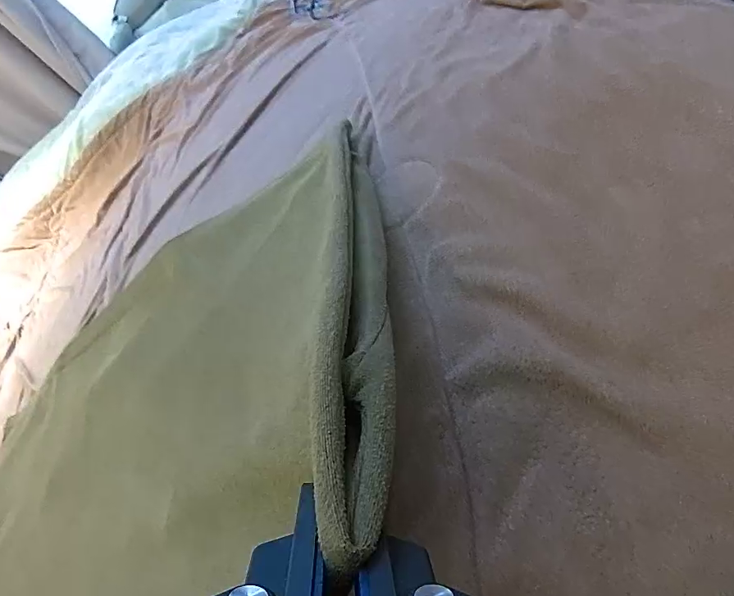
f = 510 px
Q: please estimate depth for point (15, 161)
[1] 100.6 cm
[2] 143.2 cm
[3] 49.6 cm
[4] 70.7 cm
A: 2
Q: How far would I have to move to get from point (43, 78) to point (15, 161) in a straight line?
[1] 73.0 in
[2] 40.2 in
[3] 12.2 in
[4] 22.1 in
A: 3
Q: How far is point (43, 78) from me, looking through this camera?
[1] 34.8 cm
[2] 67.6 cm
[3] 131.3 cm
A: 3
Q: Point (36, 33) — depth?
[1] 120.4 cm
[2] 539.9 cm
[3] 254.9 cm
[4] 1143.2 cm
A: 1
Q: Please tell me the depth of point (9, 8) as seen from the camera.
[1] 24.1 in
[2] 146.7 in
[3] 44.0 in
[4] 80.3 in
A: 3
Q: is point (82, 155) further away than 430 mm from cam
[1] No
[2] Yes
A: 2
